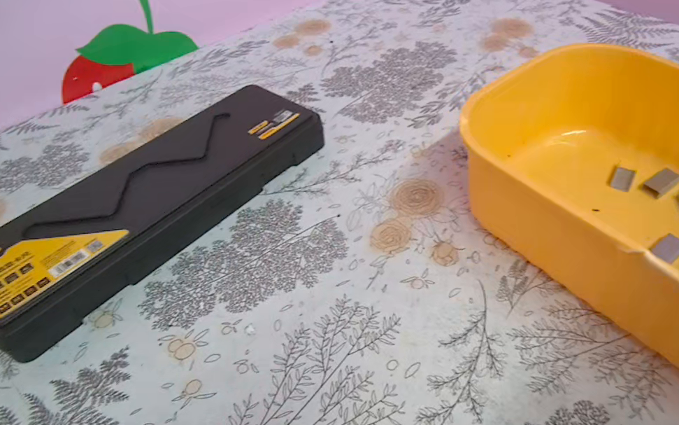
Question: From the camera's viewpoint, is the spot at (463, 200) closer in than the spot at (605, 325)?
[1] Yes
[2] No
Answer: 2

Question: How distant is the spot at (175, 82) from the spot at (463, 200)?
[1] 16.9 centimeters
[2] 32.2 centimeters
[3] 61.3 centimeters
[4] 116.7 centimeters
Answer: 2

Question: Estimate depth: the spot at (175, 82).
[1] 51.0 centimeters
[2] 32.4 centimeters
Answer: 1

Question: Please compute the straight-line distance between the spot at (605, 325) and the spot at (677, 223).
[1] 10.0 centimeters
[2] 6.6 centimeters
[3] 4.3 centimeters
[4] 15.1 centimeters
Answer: 1

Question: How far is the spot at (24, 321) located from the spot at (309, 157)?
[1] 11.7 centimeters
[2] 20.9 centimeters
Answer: 2

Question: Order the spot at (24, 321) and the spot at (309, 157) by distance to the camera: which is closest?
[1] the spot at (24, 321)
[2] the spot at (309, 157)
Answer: 1

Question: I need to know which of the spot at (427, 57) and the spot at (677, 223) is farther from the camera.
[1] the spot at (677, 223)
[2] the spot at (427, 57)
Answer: 2

